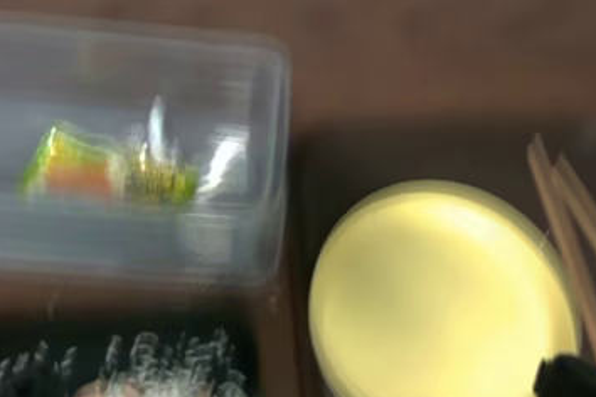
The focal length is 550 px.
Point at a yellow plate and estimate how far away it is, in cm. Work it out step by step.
Location: (440, 308)
Edges: (310, 317), (576, 317)
Apparent span = 576 - 310 = 266 px
Physical span ~ 18.5 cm
Distance from the camera = focal length * physical span / apparent span = 550 * 18.5 / 266 = 38.3 cm
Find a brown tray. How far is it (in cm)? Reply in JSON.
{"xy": [354, 158], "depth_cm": 44.9}
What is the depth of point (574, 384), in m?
0.080
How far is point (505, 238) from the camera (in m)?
0.411
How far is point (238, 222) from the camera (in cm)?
34.2
